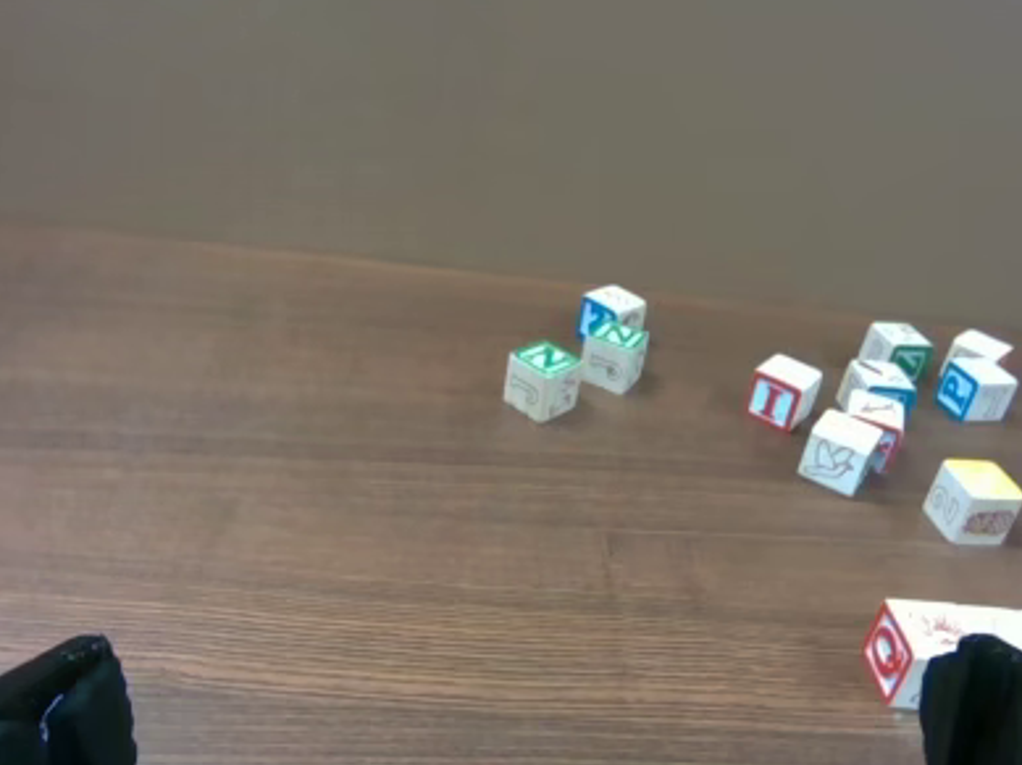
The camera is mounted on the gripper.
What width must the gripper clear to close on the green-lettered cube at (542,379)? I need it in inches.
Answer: around 1.4 in
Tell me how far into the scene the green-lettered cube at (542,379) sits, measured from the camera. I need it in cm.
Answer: around 44.8 cm
